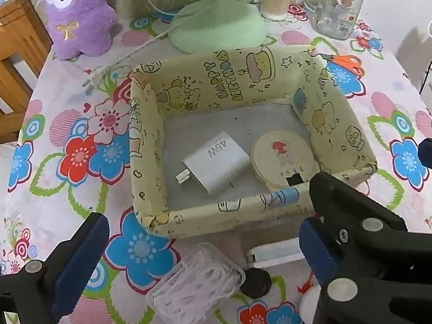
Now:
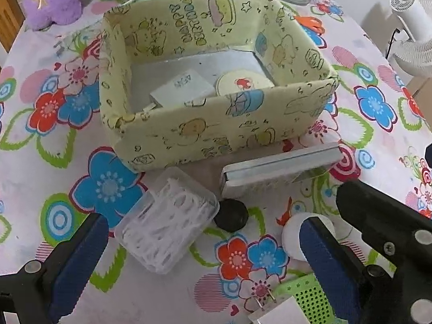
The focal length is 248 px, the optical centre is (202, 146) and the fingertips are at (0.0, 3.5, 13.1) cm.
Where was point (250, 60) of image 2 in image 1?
[287, 115]
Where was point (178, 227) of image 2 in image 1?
[205, 296]
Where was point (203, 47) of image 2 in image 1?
[239, 102]
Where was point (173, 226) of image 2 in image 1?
[200, 295]
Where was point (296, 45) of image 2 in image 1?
[337, 116]
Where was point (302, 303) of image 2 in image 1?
out of view
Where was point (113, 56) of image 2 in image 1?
[144, 130]
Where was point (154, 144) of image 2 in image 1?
[187, 229]
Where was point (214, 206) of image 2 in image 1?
[240, 276]
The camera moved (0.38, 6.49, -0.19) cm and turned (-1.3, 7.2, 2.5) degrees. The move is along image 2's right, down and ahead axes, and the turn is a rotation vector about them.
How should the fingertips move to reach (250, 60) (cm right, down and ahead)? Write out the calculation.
In image 1: (287, 115)
Lens distortion: too large to triangulate
Depth ≈ 31.2 cm
Right of the camera ≈ 6.4 cm
Down from the camera ≈ -11.5 cm
Offset = (right, down, depth) - fingertips = (6.4, -11.5, 31.2) - (0.0, 3.5, 13.1) = (6.4, -15.0, 18.1) cm
Between the fingers? no
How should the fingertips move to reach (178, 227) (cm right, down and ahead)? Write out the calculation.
In image 1: (205, 296)
Lens distortion: too large to triangulate
Depth ≈ 20.1 cm
Right of the camera ≈ -2.0 cm
Down from the camera ≈ 6.8 cm
Offset = (right, down, depth) - fingertips = (-2.0, 6.8, 20.1) - (0.0, 3.5, 13.1) = (-2.0, 3.3, 7.0) cm
Between the fingers? no
